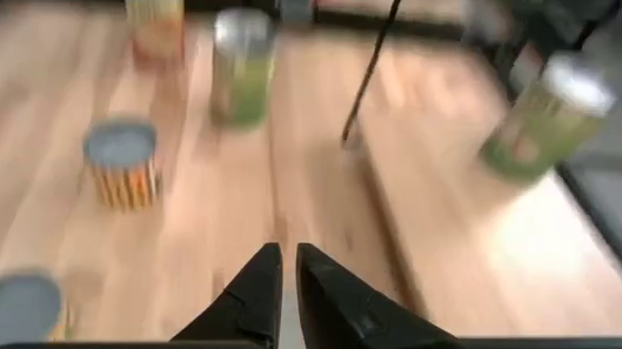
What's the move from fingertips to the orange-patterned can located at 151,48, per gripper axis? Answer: 140 mm to the left, then 68 mm up, then 399 mm forward.
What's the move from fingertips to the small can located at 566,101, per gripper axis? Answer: 245 mm to the right, then 24 mm up, then 228 mm forward.
